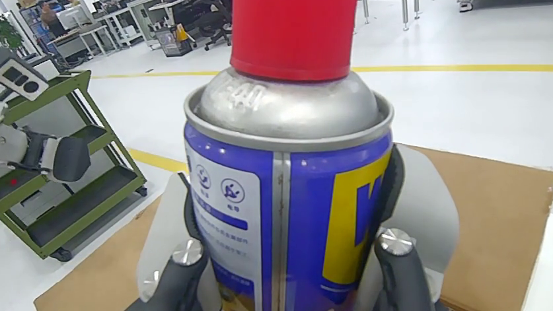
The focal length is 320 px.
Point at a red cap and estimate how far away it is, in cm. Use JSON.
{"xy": [294, 16], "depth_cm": 7.3}
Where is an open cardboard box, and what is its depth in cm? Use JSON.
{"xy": [479, 208], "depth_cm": 24.4}
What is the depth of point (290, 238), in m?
0.084
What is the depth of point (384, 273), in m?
0.082
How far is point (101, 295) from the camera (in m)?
0.344
